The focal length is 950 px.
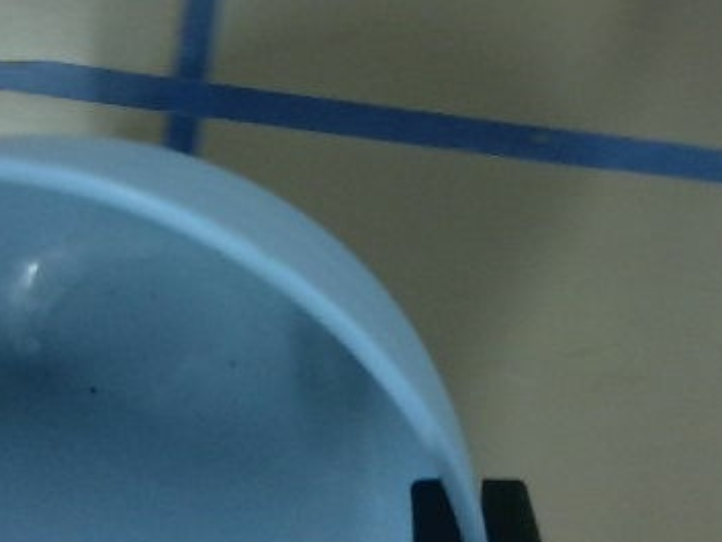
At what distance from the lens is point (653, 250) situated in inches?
11.54

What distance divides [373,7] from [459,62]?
3.0cm

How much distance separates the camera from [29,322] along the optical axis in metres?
0.200

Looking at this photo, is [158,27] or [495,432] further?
[495,432]

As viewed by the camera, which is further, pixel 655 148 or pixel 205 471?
pixel 655 148

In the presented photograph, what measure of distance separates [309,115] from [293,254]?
0.129 meters

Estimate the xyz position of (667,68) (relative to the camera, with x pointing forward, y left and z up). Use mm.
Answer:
(276, -92, 61)

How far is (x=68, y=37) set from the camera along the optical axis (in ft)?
0.860

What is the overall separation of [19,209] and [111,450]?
5.7 cm

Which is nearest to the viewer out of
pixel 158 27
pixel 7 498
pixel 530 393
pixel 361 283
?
pixel 361 283

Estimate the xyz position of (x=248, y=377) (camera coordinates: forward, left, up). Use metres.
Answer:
(0.205, 0.024, -0.022)

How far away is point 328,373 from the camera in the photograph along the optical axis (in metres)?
0.201

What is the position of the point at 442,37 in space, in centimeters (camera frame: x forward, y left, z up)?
(26.9, -2.4, 6.8)

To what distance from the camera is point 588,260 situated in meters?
0.293

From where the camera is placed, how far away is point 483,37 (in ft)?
0.886

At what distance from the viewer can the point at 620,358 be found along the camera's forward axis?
30.4 cm

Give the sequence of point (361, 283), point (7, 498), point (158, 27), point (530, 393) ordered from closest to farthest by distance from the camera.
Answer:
point (361, 283) < point (7, 498) < point (158, 27) < point (530, 393)

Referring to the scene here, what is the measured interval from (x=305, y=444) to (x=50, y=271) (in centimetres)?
6.4

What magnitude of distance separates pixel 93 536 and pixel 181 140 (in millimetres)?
117

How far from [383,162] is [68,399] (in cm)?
11.7

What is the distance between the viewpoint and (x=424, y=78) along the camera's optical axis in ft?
0.894

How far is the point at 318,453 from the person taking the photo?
0.670 feet
